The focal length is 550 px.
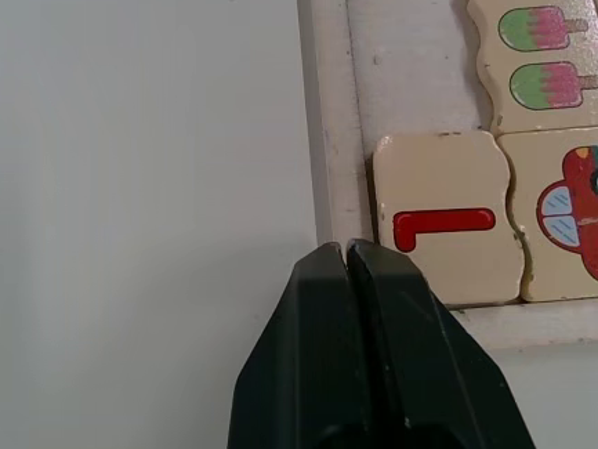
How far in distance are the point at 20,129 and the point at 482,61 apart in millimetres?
106

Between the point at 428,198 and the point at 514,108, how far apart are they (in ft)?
0.091

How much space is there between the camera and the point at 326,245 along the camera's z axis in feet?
0.326

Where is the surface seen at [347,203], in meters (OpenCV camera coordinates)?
(0.010, -0.004, 0.115)

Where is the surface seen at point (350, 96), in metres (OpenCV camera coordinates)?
(0.011, -0.029, 0.120)

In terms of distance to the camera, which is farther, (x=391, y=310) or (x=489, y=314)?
(x=489, y=314)

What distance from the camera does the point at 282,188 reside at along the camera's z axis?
0.388ft

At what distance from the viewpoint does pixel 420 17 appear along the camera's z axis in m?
0.125

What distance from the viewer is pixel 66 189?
120 mm

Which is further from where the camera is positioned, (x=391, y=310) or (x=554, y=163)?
(x=554, y=163)

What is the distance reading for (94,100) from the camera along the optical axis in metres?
0.125

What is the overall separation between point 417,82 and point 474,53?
0.047 ft

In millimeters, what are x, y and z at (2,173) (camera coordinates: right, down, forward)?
(-67, -12, 121)

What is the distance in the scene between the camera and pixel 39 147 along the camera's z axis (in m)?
0.123

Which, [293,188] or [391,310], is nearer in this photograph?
[391,310]

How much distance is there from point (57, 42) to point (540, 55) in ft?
0.370

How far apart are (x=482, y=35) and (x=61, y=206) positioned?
0.102 metres

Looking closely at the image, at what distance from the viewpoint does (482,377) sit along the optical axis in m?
0.068

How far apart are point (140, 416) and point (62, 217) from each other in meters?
0.046

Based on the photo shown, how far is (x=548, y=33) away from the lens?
0.393ft

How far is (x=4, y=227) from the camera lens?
0.389ft
